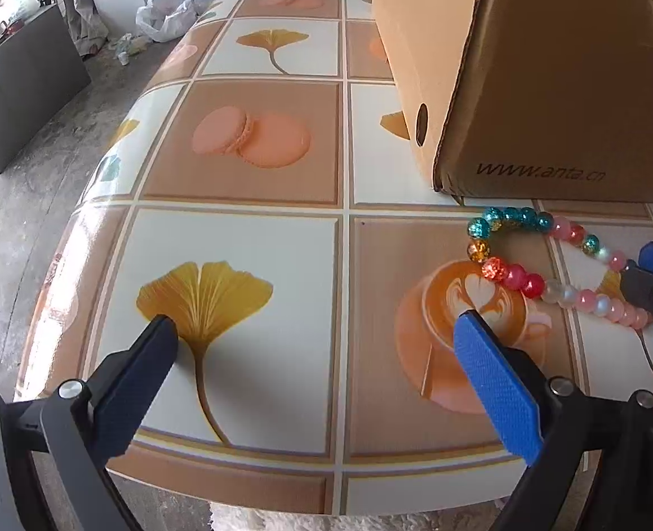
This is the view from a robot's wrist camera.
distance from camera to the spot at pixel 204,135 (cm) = 16.3
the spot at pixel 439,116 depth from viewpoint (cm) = 11.5
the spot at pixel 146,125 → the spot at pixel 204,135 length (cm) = 4.3
